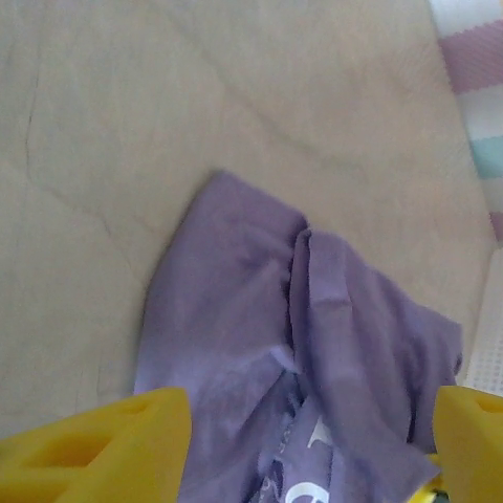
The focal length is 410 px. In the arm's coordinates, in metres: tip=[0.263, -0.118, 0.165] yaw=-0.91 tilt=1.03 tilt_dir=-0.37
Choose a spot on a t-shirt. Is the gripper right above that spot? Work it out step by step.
T-shirt: at (325, 314)
Where the gripper would land: (39, 337)
Offset right in the image ≈ 0.158 m
Offset up in the image ≈ -0.006 m, ignoring height (the point only appears above the landing spot because of the viewpoint)
Image right, in the arm's axes = (cos(yaw), sin(yaw)) = (cos(-0.91), sin(-0.91)) = (0.614, -0.790)
Image up, in the arm's axes = (-sin(yaw), cos(yaw)) = (0.790, 0.614)
Move = offset right × image right + offset up × image up = 0.158 × (0.614, -0.790) + (-0.006) × (0.790, 0.614) = (0.092, -0.129) m
Goal = tip + move = (0.263, -0.118) + (0.092, -0.129) = (0.355, -0.247) m
Length of the move = √(0.092² + (-0.129)²) = 0.158 m
Lined up (within 0.02 m)? 0.158 ≥ 0.02, so no
